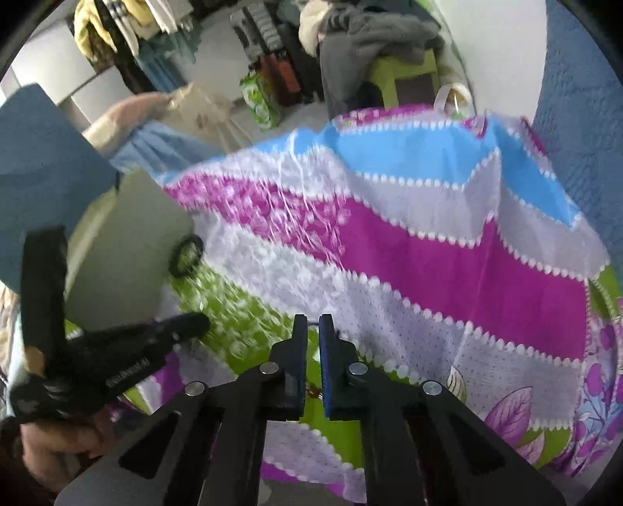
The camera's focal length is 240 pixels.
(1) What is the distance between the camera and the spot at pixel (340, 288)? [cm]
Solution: 17.4 centimetres from the camera.
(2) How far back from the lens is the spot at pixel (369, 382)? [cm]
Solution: It's about 7.3 centimetres away.
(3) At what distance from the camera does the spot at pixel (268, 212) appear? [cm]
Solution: Its depth is about 23.9 centimetres.
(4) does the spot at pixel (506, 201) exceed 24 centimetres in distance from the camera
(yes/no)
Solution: No.
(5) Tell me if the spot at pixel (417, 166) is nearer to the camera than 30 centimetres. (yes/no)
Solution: Yes.
